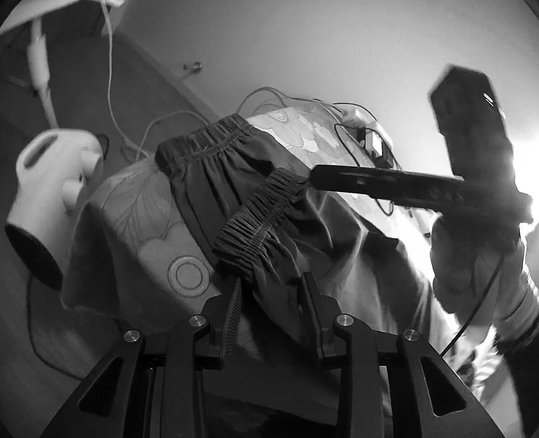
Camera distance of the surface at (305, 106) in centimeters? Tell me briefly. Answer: Roughly 40.0 centimetres from the viewpoint.
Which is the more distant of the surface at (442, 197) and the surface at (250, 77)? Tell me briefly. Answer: Looks like the surface at (250, 77).
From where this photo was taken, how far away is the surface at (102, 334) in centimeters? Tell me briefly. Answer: I'd say 27.3 centimetres.
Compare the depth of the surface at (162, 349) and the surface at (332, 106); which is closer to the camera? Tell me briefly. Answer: The surface at (162, 349) is closer to the camera.
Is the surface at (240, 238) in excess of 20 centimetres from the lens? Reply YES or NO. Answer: NO
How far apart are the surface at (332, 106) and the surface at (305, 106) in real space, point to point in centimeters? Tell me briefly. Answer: The distance is about 17.8 centimetres.
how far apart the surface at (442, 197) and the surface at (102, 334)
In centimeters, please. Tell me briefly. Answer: The distance is about 48.9 centimetres.
